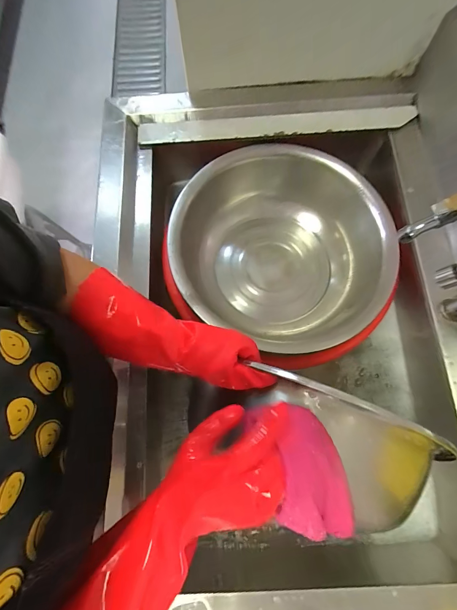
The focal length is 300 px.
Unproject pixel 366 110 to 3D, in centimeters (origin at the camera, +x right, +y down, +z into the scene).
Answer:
(28.2, -39.7, 61.8)

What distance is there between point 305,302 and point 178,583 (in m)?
0.541

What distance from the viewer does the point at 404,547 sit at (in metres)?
0.526

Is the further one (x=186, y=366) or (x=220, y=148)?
(x=220, y=148)

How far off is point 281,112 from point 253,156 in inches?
4.12

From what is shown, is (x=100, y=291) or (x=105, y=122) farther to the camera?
(x=105, y=122)

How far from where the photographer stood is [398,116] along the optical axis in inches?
24.28

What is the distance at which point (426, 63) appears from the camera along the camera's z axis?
605mm

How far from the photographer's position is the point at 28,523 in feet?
0.663

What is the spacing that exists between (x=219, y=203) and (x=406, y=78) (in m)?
0.465

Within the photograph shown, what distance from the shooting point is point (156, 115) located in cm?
62.9

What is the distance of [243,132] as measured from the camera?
2.043 ft

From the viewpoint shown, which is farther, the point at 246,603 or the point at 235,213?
the point at 235,213

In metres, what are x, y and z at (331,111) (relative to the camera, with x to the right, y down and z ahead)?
(0.212, -0.398, 0.622)

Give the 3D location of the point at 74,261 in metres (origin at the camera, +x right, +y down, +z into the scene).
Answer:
(-0.179, -0.050, 0.353)

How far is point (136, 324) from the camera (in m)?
0.365

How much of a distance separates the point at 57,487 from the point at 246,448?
0.520ft

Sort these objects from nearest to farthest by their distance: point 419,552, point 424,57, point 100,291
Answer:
point 100,291, point 419,552, point 424,57

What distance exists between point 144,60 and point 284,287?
1.712m

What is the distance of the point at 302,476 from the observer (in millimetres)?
293

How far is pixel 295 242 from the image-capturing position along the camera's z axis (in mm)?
724

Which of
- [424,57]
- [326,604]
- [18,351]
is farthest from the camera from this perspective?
[424,57]

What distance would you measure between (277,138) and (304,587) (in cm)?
77.4
